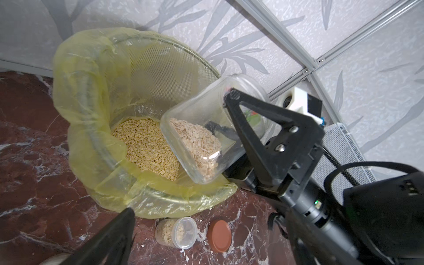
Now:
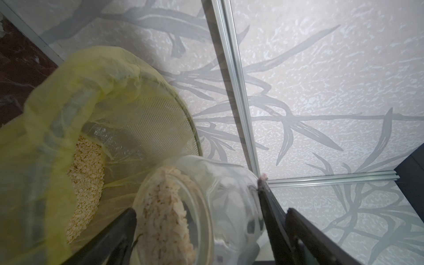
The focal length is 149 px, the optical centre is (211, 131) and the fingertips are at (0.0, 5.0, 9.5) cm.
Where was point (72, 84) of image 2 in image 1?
[71, 81]
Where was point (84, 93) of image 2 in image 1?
[81, 81]
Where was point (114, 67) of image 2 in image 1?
[83, 50]
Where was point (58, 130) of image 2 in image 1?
[84, 111]
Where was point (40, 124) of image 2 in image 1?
[72, 113]
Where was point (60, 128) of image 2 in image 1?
[84, 110]
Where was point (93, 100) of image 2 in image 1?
[92, 83]
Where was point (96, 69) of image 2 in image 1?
[75, 60]
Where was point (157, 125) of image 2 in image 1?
[169, 76]
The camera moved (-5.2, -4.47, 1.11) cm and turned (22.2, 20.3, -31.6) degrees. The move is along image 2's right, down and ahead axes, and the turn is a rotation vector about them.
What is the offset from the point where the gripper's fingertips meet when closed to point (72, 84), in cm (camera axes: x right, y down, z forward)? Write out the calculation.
Match in image 1: (71, 81)
Lens distortion: small
With the camera's turn undone = (71, 81) rotated by (-22.2, -20.3, 31.6) degrees = (23, 33)
Parallax in y = 33 − 84 = -51 px
Pixels from centre = 33 − 131 = -98 px
Depth = (focal length × move down − pixels from centre × move ahead) / parallax = (149 × (-4.47) − (-98) × 1.11) / (-51) = (-666.03 − (-108.78)) / (-51) = -557.25 / (-51) = 10.9 cm
Right of the camera ≈ -10.2 cm
Down from the camera ≈ -3.2 cm
Offset = (right, down, depth) − fingertips = (-10.2, -3.2, 10.9) − (0.0, 5.0, 9.5) = (-10.2, -8.2, 1.4) cm
If I closed now, would that point be between the fingertips? no
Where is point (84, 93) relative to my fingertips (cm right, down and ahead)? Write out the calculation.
Match in image 1: (81, 81)
Lens distortion: small
With the camera's turn undone = (81, 81) rotated by (-22.2, -20.3, 31.6) degrees = (36, 41)
Parallax in y = 41 − 93 = -52 px
Pixels from centre = 41 − 131 = -90 px
Depth = (focal length × move down − pixels from centre × move ahead) / parallax = (149 × (-4.47) − (-90) × 1.11) / (-52) = (-666.03 − (-99.9)) / (-52) = -566.13 / (-52) = 10.9 cm
Right of the camera ≈ -9.3 cm
Down from the camera ≈ -2.6 cm
Offset = (right, down, depth) − fingertips = (-9.3, -2.6, 10.9) − (0.0, 5.0, 9.5) = (-9.3, -7.6, 1.4) cm
If I closed now, would that point be between the fingertips? no
